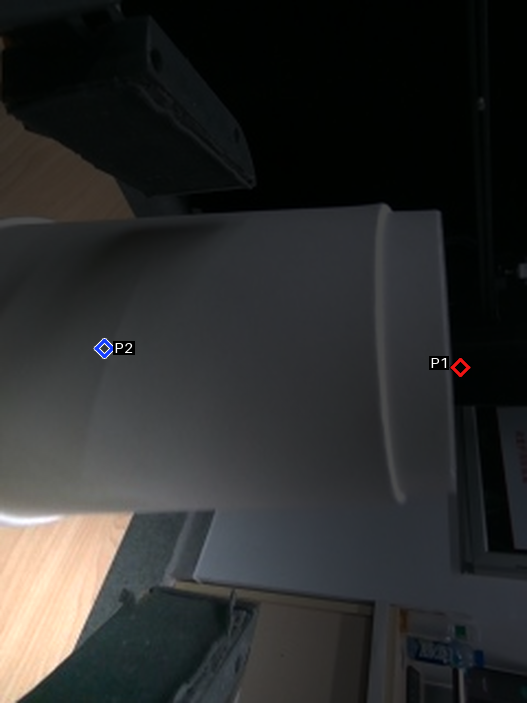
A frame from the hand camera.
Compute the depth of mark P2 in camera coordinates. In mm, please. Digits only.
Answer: 90
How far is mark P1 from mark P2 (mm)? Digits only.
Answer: 1508
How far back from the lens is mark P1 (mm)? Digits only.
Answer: 1458
